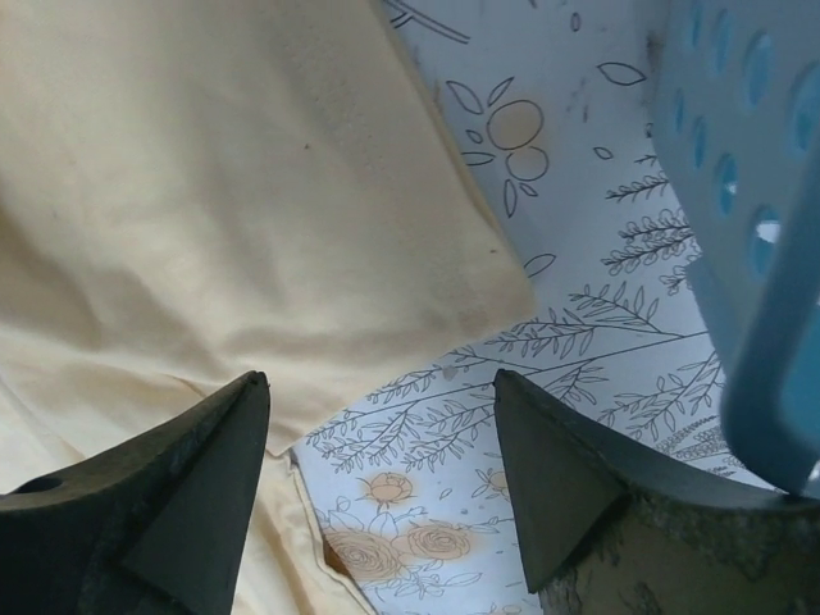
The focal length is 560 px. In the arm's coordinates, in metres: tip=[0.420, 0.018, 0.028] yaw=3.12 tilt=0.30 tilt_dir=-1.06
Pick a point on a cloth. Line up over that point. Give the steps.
Cloth: at (127, 167)
Going straight down, the gripper lands at: (393, 327)
Error right in the picture ≈ -0.073 m
Error up in the picture ≈ 0.047 m
Picture right, in the arm's axes = (cos(yaw), sin(yaw)) = (cos(3.12), sin(3.12)) = (-1.000, 0.022)
Picture up, in the arm's axes = (-sin(yaw), cos(yaw)) = (-0.022, -1.000)
Move = error right * picture right + error up * picture up = -0.073 * (-1.000, 0.022) + 0.047 * (-0.022, -1.000) = (0.072, -0.049) m
Goal = tip + move = (0.420, 0.018) + (0.072, -0.049) = (0.492, -0.031) m
Length of the move = sqrt(0.072^2 + (-0.049)^2) = 0.087 m
Already lined up (within 0.02 m)? 0.087 >= 0.02, so no
